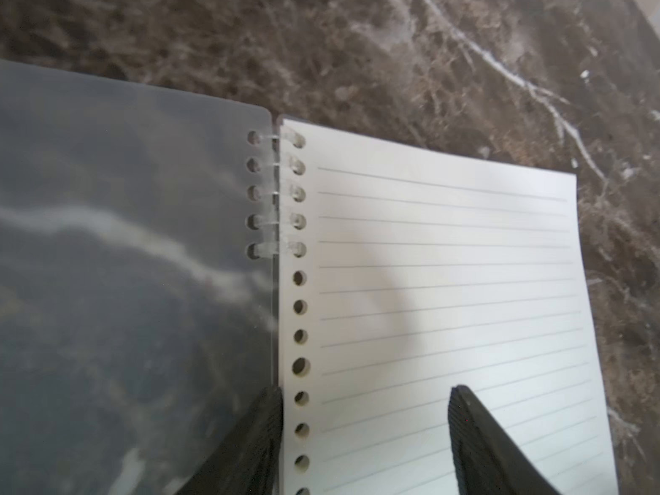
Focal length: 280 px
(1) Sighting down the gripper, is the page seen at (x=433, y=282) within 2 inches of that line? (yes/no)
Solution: Yes.
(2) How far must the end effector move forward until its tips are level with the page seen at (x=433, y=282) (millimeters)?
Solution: Looks like 45 millimeters.
